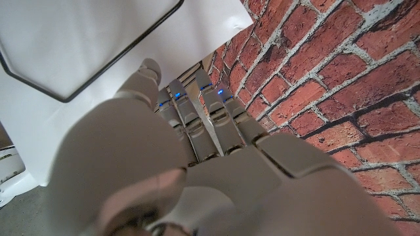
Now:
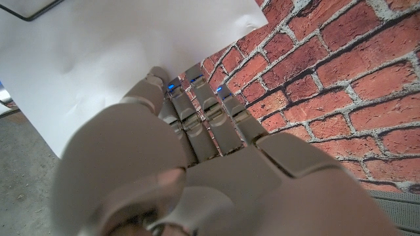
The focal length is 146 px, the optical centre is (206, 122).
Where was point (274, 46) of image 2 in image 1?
[335, 69]
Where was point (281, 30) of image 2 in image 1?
[344, 50]
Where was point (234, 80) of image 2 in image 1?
[279, 110]
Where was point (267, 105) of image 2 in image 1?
[328, 139]
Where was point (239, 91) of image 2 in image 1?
[286, 123]
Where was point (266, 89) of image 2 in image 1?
[324, 120]
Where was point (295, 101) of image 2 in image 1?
[377, 136]
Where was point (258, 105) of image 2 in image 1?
[314, 139]
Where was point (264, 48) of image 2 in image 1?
[319, 73]
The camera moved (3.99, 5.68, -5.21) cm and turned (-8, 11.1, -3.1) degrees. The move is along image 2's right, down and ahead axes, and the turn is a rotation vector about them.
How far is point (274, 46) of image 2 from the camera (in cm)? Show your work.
Same point in image 1: (335, 69)
Lens distortion: small, but non-square pixels can throw off triangulation
Depth by eye ≈ 43.7 cm
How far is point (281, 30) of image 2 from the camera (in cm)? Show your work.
Same point in image 1: (344, 50)
Lens distortion: small, but non-square pixels can throw off triangulation
Depth by eye ≈ 40.5 cm
